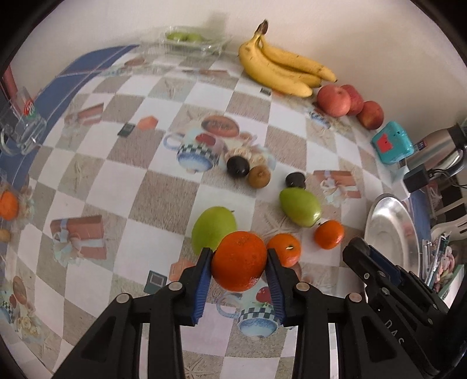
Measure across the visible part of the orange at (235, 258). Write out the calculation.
Actual span ≈ 3.1 cm
Opposite edges: (215, 251), (263, 270)
Span in the image = √((263 - 215)² + (270 - 251)²) = 52 px
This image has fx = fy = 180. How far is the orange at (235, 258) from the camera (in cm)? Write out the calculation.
Depth = focal length · actual span / span in the image = 180 · 3.1 / 52 = 10.7 cm
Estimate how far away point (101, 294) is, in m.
0.13
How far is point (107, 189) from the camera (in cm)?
17.1
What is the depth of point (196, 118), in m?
0.23
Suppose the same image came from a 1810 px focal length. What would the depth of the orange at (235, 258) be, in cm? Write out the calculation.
Depth = focal length · actual span / span in the image = 1810 · 3.1 / 52 = 107.9 cm
